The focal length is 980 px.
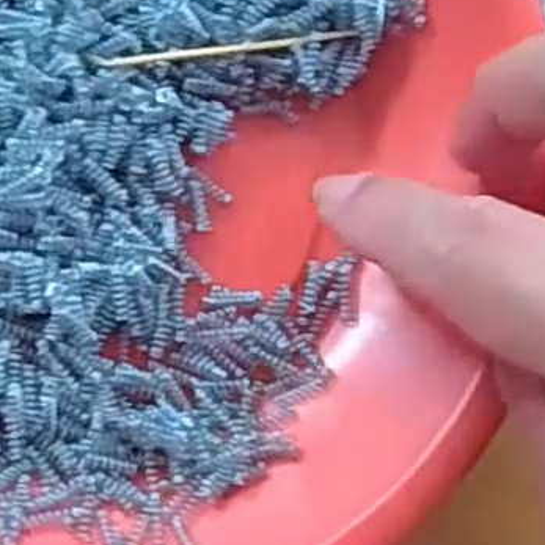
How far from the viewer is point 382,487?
19.9 cm

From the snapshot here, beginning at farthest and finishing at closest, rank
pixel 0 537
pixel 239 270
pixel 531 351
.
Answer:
pixel 239 270
pixel 0 537
pixel 531 351

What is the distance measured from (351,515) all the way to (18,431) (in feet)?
0.23

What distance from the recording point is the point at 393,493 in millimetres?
198

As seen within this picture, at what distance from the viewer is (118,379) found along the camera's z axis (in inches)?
8.03

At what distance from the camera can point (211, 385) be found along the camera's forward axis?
21.1 centimetres

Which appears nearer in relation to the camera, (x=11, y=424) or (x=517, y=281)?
(x=517, y=281)

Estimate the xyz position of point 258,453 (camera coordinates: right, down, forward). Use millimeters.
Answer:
(-3, 37, 206)

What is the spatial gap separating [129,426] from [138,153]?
5.8 centimetres

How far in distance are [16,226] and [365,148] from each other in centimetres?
8.1

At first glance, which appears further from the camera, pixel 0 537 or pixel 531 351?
pixel 0 537

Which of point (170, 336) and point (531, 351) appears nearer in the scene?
point (531, 351)

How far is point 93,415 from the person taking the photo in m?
0.20

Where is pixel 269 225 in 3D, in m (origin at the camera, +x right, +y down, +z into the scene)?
(-0.001, -0.011, 0.219)

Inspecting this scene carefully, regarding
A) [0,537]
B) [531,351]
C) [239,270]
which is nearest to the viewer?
[531,351]

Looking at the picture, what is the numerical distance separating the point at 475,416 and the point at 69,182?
0.309ft

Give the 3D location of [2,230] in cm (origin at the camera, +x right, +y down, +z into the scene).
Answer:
(-5.6, -0.9, 19.6)

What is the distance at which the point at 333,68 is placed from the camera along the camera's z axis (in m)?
0.22

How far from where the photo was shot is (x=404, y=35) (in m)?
0.22

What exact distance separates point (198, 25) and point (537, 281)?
0.09 meters

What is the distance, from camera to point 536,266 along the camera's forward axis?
6.30 inches

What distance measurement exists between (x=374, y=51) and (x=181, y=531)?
0.11 metres

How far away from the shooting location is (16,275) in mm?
197
